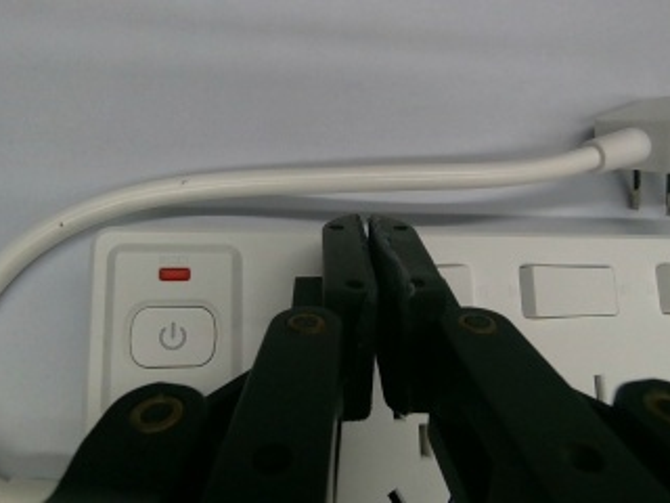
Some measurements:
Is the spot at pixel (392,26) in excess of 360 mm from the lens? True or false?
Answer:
False
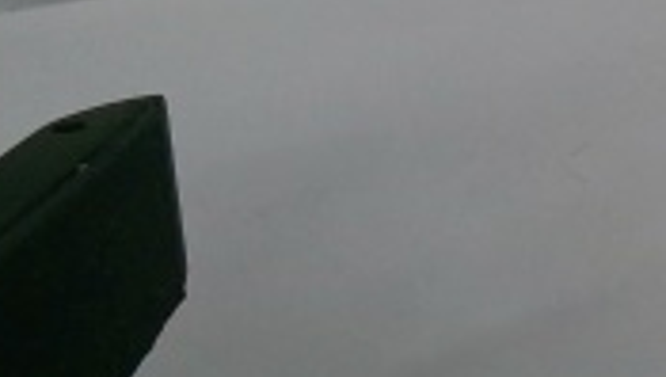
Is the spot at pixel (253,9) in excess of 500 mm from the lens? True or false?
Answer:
False
